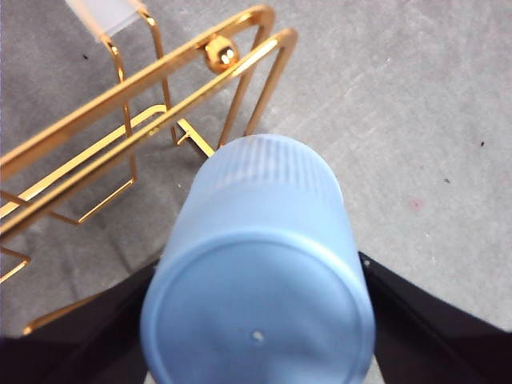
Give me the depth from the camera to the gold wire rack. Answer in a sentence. It's about 130 mm away.
